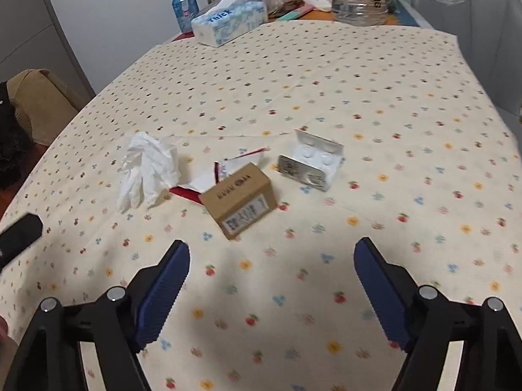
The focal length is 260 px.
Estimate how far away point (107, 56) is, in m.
1.22
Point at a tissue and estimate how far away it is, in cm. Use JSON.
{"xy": [236, 14], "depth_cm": 43.9}
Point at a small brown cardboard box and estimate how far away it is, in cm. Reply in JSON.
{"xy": [243, 195], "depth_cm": 16.9}
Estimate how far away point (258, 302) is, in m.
0.15
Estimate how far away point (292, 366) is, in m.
0.12
